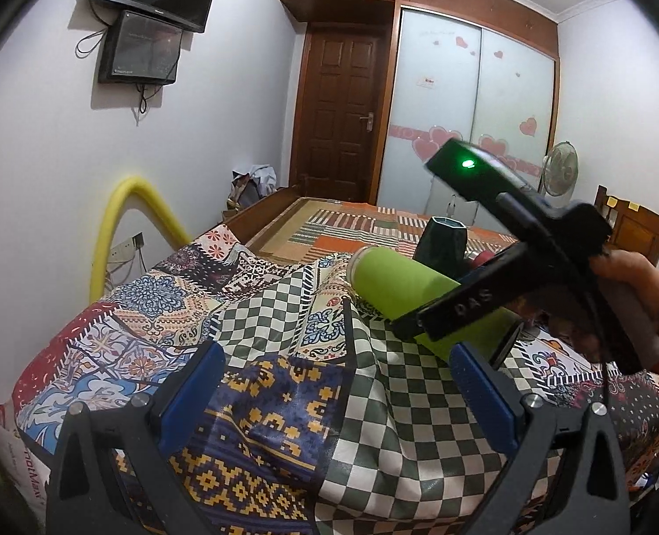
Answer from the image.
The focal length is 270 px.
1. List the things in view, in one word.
Bedding
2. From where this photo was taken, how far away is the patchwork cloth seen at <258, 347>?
About 0.25 meters.
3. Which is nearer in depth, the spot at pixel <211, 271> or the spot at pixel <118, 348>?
The spot at pixel <118, 348>.
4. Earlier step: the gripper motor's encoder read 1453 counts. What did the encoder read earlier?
The gripper motor's encoder read 1453 counts.
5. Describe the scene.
A bedroom is seen from a gripper's camera, with patterned cloths spread across a bed. A hand on the right holds another black device with a green light, next to a green cylindrical object. Behind are a brown door, a wardrobe with heart designs and a fan.
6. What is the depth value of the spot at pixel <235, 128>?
About 1.65 meters.
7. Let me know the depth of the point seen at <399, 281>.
About 0.23 meters.
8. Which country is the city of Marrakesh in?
Marrakesh is in Morocco.
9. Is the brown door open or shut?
It looks shut.
